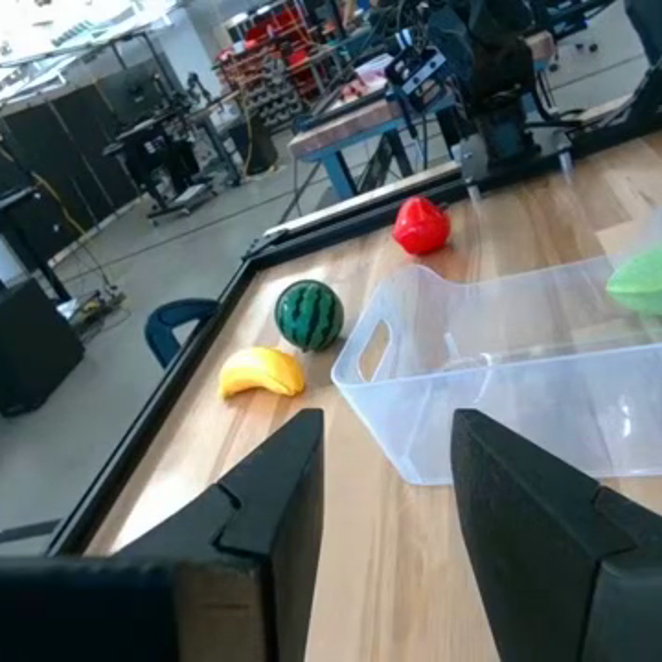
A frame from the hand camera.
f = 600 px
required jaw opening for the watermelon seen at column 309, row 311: 6.1 centimetres
